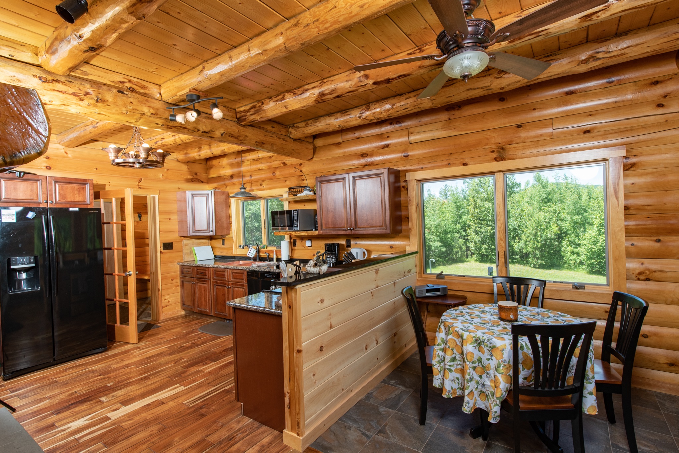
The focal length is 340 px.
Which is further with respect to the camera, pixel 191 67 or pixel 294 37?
pixel 191 67

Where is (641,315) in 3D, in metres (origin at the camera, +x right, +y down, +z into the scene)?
(1.84, 0.54, 2.04)

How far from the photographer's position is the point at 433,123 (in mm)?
3848

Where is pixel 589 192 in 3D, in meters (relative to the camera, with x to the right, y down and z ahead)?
(2.31, -0.31, 3.10)

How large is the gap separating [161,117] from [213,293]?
289 cm

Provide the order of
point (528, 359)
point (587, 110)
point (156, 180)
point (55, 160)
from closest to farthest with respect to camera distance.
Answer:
point (528, 359) → point (587, 110) → point (55, 160) → point (156, 180)

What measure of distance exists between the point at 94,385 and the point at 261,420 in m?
1.88

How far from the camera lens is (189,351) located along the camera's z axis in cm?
398

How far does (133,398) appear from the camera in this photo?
9.68ft

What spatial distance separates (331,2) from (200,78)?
133cm

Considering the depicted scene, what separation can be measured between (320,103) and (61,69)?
2.02 meters

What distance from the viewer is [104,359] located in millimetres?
3850

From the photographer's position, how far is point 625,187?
115 inches

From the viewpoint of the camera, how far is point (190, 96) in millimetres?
3016

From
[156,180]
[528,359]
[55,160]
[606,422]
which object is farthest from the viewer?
[156,180]

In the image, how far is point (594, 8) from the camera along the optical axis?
2.10 meters

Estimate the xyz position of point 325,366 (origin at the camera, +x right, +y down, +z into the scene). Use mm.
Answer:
(-104, 1036, 2477)

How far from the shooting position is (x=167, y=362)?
3.69m

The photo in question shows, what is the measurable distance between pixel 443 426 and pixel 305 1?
119 inches

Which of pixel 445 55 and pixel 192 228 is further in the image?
pixel 192 228

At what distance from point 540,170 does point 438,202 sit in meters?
1.05

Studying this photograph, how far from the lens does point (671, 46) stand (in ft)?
8.25

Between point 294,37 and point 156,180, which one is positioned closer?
point 294,37
